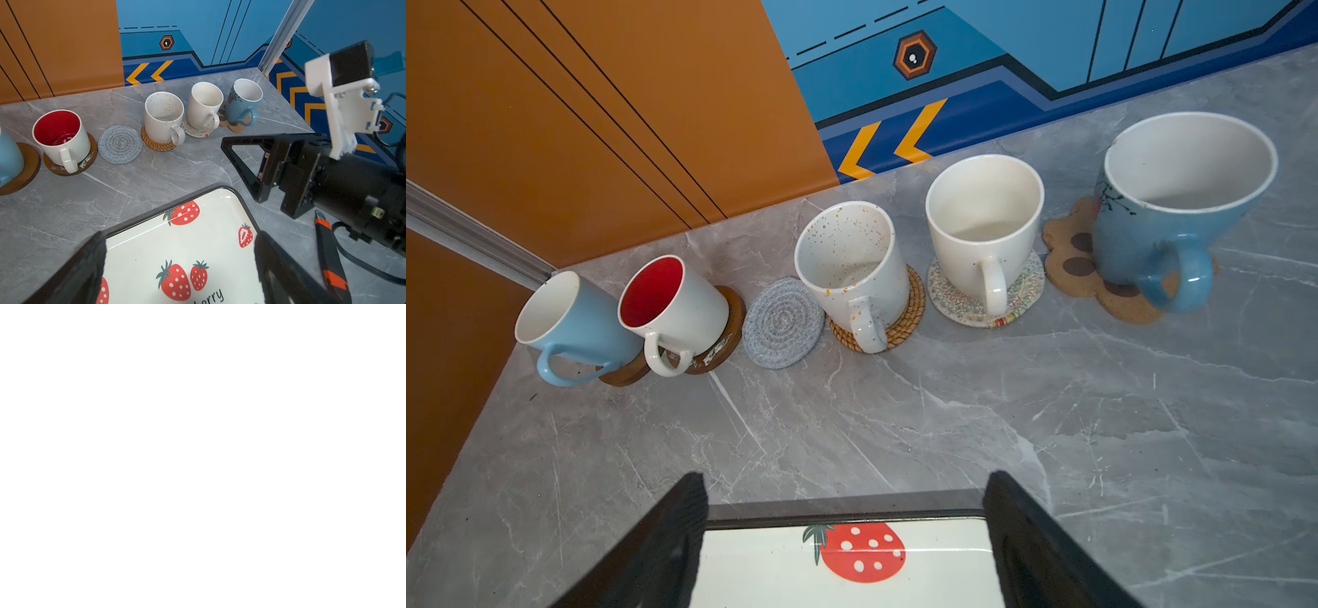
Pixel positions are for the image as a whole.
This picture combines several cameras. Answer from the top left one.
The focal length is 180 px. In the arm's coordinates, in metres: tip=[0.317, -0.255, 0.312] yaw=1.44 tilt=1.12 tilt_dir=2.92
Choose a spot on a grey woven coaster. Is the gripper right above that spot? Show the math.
Grey woven coaster: pixel (119, 143)
Where the gripper would land: (149, 274)
Error right in the picture ≈ -0.098 m
Error up in the picture ≈ 0.248 m
Picture right, in the arm's axes = (cos(yaw), sin(yaw)) = (cos(1.44), sin(1.44)) = (0.130, 0.991)
Picture up, in the arm's axes = (-sin(yaw), cos(yaw)) = (-0.991, 0.130)
Move = error right × picture right + error up × picture up = -0.098 × (0.130, 0.991) + 0.248 × (-0.991, 0.130) = (-0.259, -0.065) m
Target = tip + move = (0.317, -0.255) + (-0.259, -0.065) = (0.058, -0.320) m
Length of the move = √((-0.259)² + (-0.065)²) = 0.267 m
Lined up (within 0.02 m)? 0.267 ≥ 0.02, so no
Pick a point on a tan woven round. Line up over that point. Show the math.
Tan woven round: pixel (151, 143)
Where the gripper would land: (149, 274)
Error right in the picture ≈ -0.020 m
Error up in the picture ≈ 0.259 m
Picture right, in the arm's axes = (cos(yaw), sin(yaw)) = (cos(1.44), sin(1.44)) = (0.130, 0.991)
Picture up, in the arm's axes = (-sin(yaw), cos(yaw)) = (-0.991, 0.130)
Move = error right × picture right + error up × picture up = -0.020 × (0.130, 0.991) + 0.259 × (-0.991, 0.130) = (-0.259, 0.014) m
Target = tip + move = (0.317, -0.255) + (-0.259, 0.014) = (0.058, -0.241) m
Length of the move = √((-0.259)² + 0.014²) = 0.259 m
Lined up to begin with (within 0.02 m)? 0.259 ≥ 0.02, so no
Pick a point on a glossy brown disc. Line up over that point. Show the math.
Glossy brown disc: pixel (24, 171)
Where the gripper would land: (149, 274)
Error right in the picture ≈ -0.271 m
Error up in the picture ≈ 0.163 m
Picture right, in the arm's axes = (cos(yaw), sin(yaw)) = (cos(1.44), sin(1.44)) = (0.130, 0.991)
Picture up, in the arm's axes = (-sin(yaw), cos(yaw)) = (-0.991, 0.130)
Move = error right × picture right + error up × picture up = -0.271 × (0.130, 0.991) + 0.163 × (-0.991, 0.130) = (-0.197, -0.247) m
Target = tip + move = (0.317, -0.255) + (-0.197, -0.247) = (0.120, -0.502) m
Length of the move = √((-0.197)² + (-0.247)²) = 0.316 m
Lined up to begin with (within 0.02 m)? 0.316 ≥ 0.02, so no
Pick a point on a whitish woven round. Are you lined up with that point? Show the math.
Whitish woven round: pixel (195, 132)
Where the gripper would land: (149, 274)
Error right in the picture ≈ 0.097 m
Error up in the picture ≈ 0.304 m
Picture right, in the arm's axes = (cos(yaw), sin(yaw)) = (cos(1.44), sin(1.44)) = (0.130, 0.991)
Picture up, in the arm's axes = (-sin(yaw), cos(yaw)) = (-0.991, 0.130)
Move = error right × picture right + error up × picture up = 0.097 × (0.130, 0.991) + 0.304 × (-0.991, 0.130) = (-0.289, 0.136) m
Target = tip + move = (0.317, -0.255) + (-0.289, 0.136) = (0.028, -0.119) m
Length of the move = √((-0.289)² + 0.136²) = 0.319 m
Lined up (within 0.02 m)? 0.319 ≥ 0.02, so no
